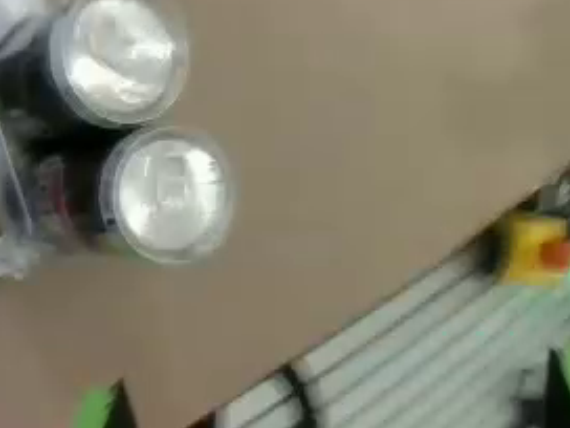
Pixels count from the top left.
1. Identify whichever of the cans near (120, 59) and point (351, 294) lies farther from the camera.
It would be point (351, 294).
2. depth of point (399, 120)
I'd say 58 cm.
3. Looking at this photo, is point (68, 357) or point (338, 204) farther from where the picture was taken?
Point (338, 204).
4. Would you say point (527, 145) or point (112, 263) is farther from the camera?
The more distant is point (527, 145).
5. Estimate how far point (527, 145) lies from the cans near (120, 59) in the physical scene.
It comes to 50 cm.
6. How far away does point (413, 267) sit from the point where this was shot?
Maybe 59 cm.
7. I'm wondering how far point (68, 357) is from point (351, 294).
About 22 cm.
